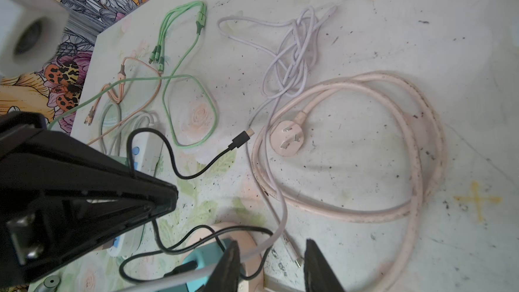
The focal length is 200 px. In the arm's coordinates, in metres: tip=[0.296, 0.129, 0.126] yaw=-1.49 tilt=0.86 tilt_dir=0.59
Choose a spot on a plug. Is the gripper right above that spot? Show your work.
Plug: at (287, 135)
Going straight down, the gripper lands at: (329, 221)
Error right in the image ≈ -0.033 m
Error up in the image ≈ 0.080 m
Image right, in the arm's axes = (cos(yaw), sin(yaw)) = (cos(-1.49), sin(-1.49)) = (0.081, -0.997)
Image up, in the arm's axes = (-sin(yaw), cos(yaw)) = (0.997, 0.081)
Move = error right * image right + error up * image up = -0.033 * (0.081, -0.997) + 0.080 * (0.997, 0.081) = (0.077, 0.039) m
Target = tip + move = (0.296, 0.129) + (0.077, 0.039) = (0.373, 0.168) m
Length of the move = sqrt(0.077^2 + 0.039^2) = 0.086 m
Lined up (within 0.02 m)? 0.086 >= 0.02, so no
